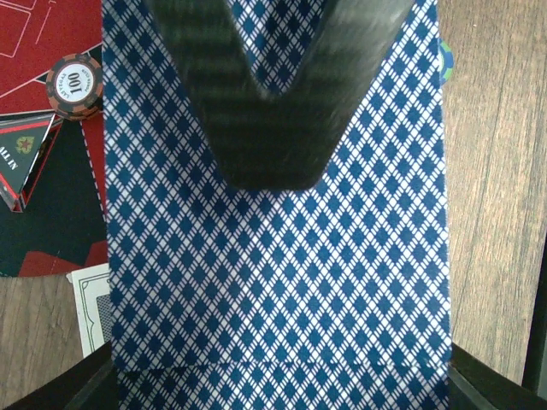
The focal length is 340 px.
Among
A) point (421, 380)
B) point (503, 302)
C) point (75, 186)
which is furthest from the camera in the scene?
point (75, 186)

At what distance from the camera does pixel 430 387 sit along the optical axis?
60mm

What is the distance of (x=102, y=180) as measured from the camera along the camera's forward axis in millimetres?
222

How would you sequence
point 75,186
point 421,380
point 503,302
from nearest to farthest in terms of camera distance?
point 421,380 → point 503,302 → point 75,186

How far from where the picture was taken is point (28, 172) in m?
0.221

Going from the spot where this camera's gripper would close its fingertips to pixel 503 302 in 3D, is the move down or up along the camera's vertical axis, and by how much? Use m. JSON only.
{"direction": "down", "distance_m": 0.023}

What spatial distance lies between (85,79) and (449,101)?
23.5 cm

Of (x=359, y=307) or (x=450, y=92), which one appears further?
(x=450, y=92)

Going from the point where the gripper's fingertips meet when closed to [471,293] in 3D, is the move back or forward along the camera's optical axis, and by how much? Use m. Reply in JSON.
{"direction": "forward", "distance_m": 0.107}

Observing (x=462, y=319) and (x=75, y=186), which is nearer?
(x=462, y=319)

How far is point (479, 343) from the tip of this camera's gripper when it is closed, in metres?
0.166

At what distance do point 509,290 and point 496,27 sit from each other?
0.169m

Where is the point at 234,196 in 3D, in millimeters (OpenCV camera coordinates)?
(-8, -2, 62)

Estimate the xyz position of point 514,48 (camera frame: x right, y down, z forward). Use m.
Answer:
(0.153, -0.103, 0.214)

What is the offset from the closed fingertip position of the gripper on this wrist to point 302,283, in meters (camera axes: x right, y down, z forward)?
(0.004, -0.021, -0.034)

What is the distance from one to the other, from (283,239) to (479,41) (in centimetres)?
23.2

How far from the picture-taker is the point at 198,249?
0.201 feet

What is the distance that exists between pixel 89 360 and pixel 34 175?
0.210 metres

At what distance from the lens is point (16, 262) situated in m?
0.221

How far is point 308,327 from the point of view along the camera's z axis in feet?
0.199

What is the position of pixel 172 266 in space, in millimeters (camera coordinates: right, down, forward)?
(-19, 11, 61)

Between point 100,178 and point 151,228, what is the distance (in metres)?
0.188

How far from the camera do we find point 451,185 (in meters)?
0.209

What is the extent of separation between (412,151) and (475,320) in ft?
0.609

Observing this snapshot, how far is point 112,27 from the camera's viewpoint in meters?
0.061

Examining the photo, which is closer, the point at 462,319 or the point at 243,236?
the point at 243,236

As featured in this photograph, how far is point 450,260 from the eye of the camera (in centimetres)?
20.5
